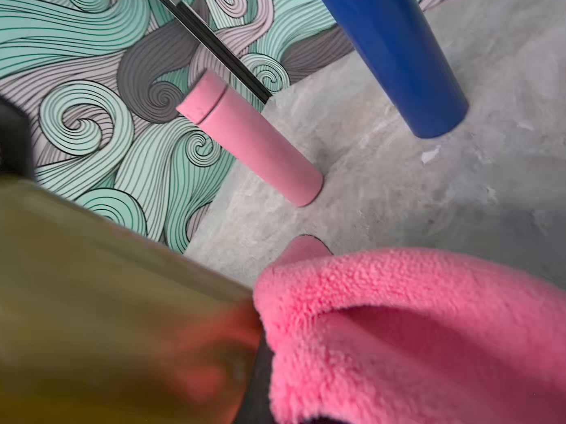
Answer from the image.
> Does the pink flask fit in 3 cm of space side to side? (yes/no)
no
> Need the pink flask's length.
22.0 cm
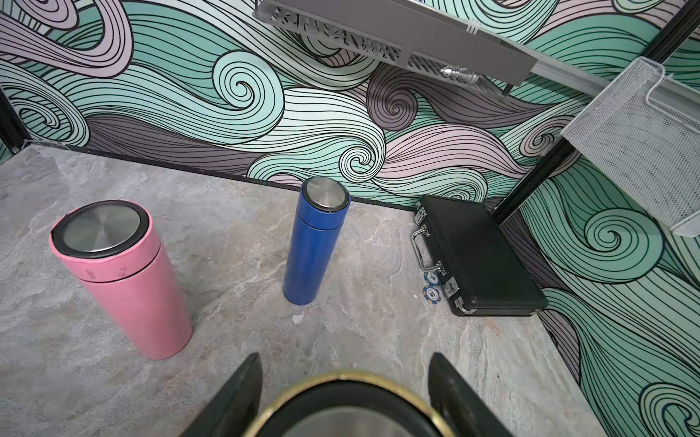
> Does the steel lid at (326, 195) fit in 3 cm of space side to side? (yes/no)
no
